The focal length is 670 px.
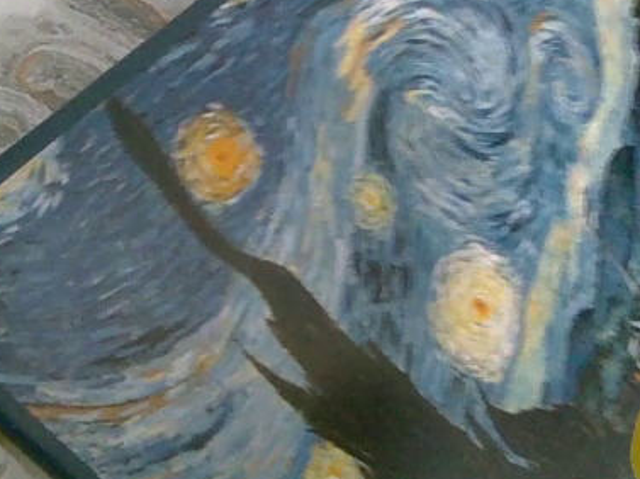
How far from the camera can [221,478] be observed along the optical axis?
0.08 meters

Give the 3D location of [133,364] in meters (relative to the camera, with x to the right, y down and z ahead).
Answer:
(-0.022, 0.015, 0.078)

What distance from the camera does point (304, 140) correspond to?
96mm

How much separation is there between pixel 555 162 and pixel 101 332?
0.10m

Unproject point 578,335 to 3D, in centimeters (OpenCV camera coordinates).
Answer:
(5.0, 1.8, 13.3)

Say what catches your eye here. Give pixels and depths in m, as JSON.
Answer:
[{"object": "blue tin", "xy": [320, 211], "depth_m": 0.096}]

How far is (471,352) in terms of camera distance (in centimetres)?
11.4

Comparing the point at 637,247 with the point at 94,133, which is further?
the point at 637,247

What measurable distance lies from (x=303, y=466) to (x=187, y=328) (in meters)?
0.03

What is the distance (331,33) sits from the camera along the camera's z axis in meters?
0.10

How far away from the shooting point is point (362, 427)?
0.323 feet

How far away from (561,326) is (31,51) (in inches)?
4.97

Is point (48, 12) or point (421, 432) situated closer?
point (421, 432)

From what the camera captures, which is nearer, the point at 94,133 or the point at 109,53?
the point at 94,133

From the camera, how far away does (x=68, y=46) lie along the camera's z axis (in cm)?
15.0

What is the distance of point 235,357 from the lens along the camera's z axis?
86 mm

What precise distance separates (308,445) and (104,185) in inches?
1.74

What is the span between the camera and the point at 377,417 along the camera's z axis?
100 millimetres
